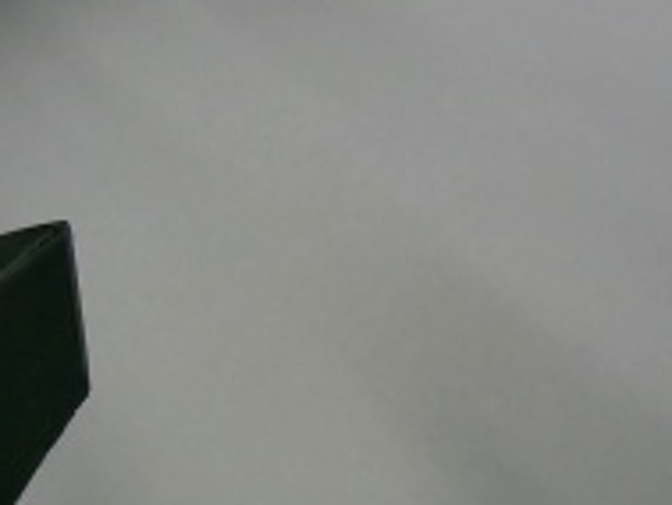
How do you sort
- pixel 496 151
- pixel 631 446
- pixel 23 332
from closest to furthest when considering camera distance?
pixel 23 332, pixel 631 446, pixel 496 151

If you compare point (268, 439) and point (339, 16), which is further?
point (339, 16)

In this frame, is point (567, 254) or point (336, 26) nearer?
point (567, 254)

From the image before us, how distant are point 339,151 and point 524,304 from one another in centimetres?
7.8

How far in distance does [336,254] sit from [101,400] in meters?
0.073

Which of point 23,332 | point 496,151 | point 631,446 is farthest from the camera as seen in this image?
point 496,151

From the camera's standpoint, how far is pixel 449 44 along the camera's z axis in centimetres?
26.2

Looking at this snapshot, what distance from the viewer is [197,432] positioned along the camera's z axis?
0.200 m

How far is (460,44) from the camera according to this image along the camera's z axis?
0.261m

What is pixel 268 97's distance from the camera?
26.2cm

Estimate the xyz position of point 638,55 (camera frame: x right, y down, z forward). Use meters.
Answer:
(0.100, -0.065, 0.245)

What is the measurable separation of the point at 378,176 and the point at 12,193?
4.72 inches

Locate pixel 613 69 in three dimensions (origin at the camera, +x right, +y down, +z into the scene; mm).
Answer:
(90, -60, 242)

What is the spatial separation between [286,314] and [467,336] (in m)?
0.050

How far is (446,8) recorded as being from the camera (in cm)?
27.2

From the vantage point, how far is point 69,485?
0.650 feet

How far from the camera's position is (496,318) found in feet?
0.662

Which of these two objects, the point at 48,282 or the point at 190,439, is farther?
the point at 190,439

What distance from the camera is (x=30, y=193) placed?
0.255 m

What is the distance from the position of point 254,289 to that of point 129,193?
59 millimetres

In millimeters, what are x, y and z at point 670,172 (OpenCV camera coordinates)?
(97, -23, 217)

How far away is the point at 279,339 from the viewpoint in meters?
0.210
